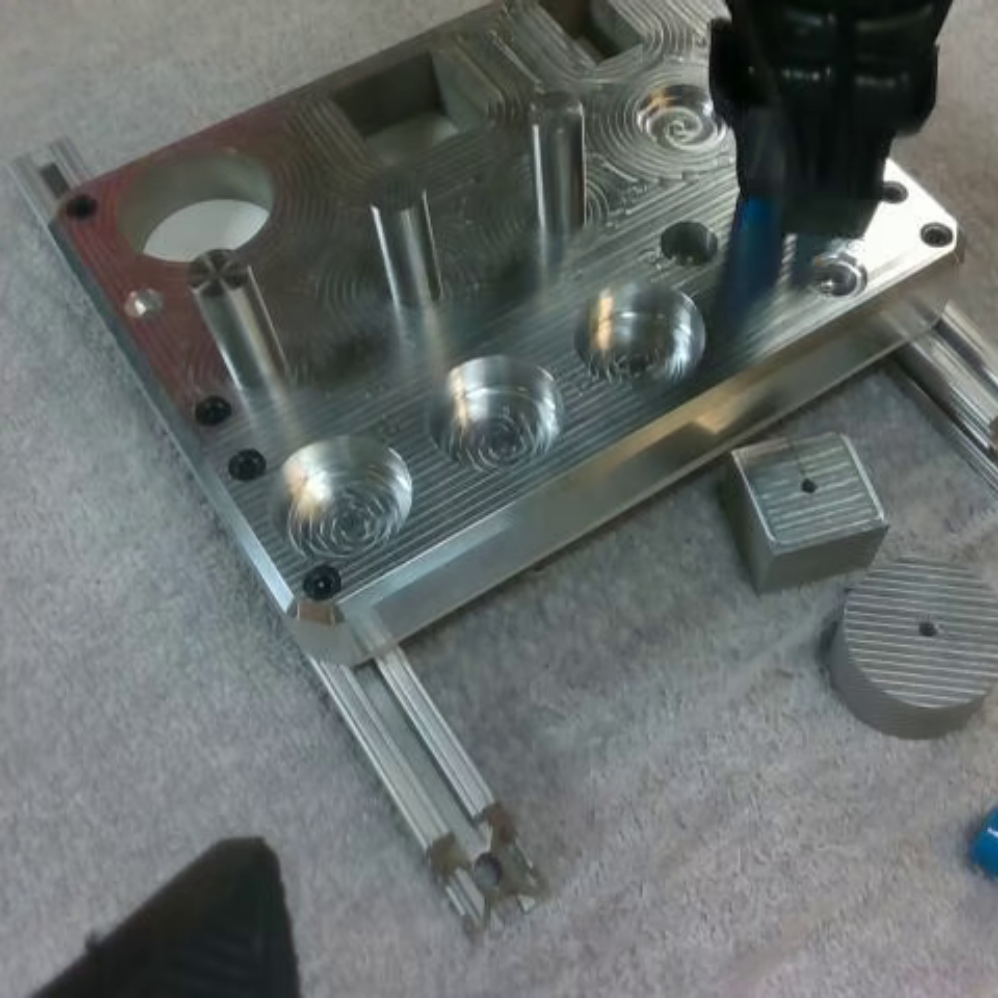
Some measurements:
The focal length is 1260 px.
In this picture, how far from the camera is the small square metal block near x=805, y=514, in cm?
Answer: I'd say 39 cm.
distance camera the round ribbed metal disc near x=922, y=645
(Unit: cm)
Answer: Looks like 37 cm.
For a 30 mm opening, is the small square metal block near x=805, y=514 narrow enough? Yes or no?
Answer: No.
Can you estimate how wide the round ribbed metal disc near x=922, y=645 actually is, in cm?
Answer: I'd estimate 5 cm.
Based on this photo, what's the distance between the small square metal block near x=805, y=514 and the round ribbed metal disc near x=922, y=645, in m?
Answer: That's roughly 0.05 m.
